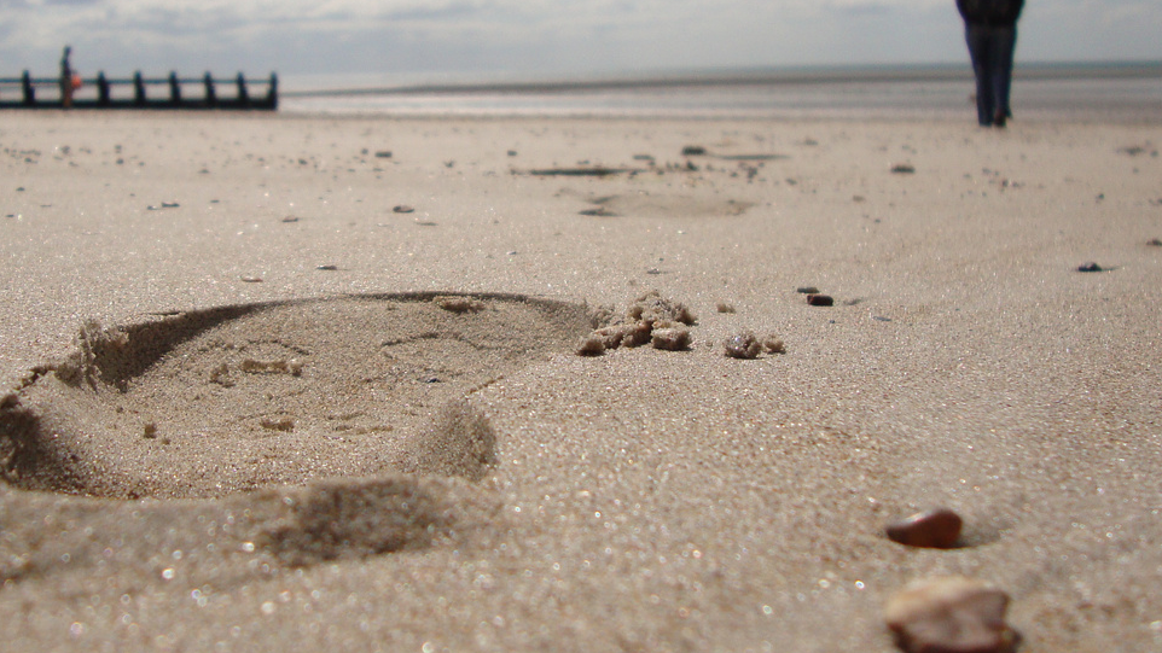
<question>Of the pebble at (953, 625) and the footprint in sand, which is a longer way from the camera?</question>
<answer>footprint in sand</answer>
<question>Estimate the distance from the camera to the point at (274, 540). Answer in cm. Leave out the unit.</question>
<answer>36.6</answer>
<question>Range to the point at (10, 535), in cm? Leave out the unit.</question>
<answer>36.0</answer>
<question>Less than 63 cm from the camera: is that where the point at (164, 579) is? Answer yes or no.</question>
<answer>yes</answer>
